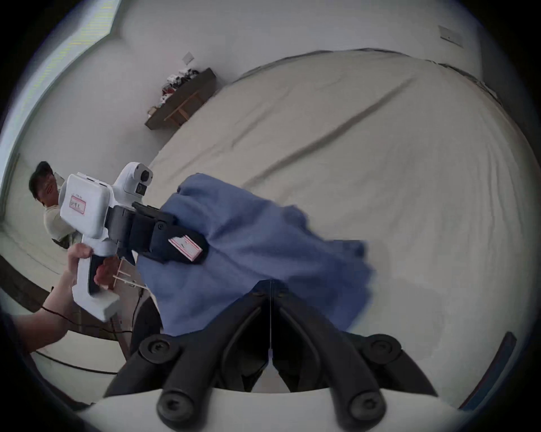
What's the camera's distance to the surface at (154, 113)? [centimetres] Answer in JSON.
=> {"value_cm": 108.5}
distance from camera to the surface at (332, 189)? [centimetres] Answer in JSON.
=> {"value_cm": 20.4}
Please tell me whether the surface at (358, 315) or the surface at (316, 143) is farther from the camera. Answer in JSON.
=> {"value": "surface at (316, 143)"}
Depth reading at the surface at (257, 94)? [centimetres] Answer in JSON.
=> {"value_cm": 50.3}
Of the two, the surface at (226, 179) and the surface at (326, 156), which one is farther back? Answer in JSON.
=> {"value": "surface at (226, 179)"}
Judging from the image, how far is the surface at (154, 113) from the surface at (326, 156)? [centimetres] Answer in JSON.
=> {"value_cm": 176.0}
